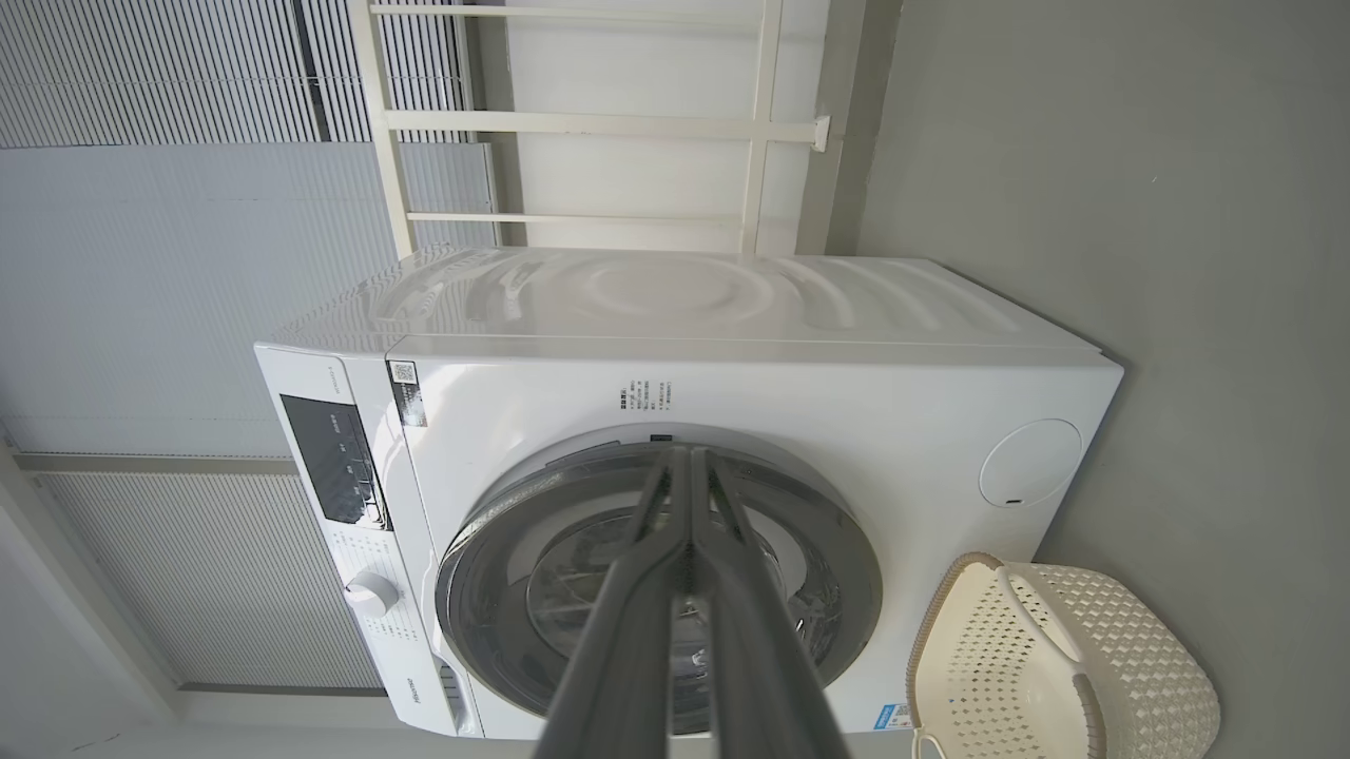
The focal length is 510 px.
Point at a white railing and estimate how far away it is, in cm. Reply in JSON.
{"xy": [756, 130], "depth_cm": 101.3}
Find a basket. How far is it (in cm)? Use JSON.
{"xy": [996, 699], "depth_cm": 57.1}
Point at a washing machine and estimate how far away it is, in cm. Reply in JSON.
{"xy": [489, 388], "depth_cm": 43.3}
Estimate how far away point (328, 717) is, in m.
1.828
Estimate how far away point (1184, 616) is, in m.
0.400
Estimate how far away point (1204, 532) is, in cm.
39.1
